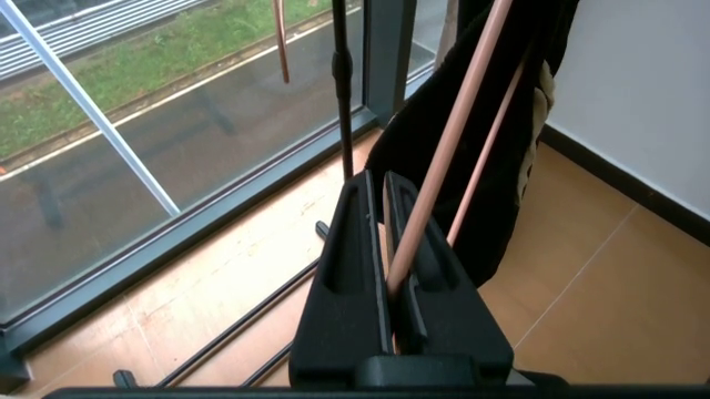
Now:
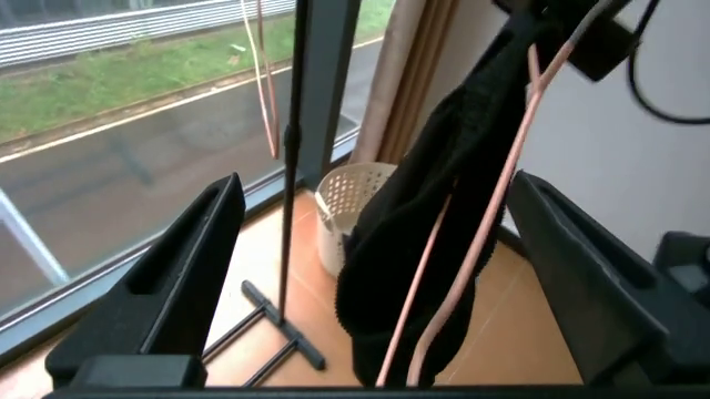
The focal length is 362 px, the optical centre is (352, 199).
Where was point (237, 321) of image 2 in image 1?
[311, 262]
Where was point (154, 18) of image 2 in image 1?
out of view
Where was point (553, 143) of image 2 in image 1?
[686, 56]
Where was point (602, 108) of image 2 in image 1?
out of view
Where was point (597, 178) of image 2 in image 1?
out of view
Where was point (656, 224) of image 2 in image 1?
out of view
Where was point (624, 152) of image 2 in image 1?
out of view
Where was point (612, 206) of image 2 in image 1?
out of view
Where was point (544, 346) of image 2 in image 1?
[647, 303]
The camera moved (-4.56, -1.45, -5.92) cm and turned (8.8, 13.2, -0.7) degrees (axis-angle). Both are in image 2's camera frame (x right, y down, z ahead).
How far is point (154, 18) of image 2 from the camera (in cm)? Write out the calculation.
Same point in image 1: out of view, so can't triangulate
Estimated depth ≈ 82.1 cm
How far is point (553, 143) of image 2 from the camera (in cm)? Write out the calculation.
Same point in image 1: (686, 56)
Lens distortion: small
Corrected for the turn = (686, 56) rotated by (-8.8, -13.2, 0.7) degrees = (548, 136)
Shift in y = 136 - 143 = -7 px, too small to triangulate
Estimated depth ≈ 128.8 cm
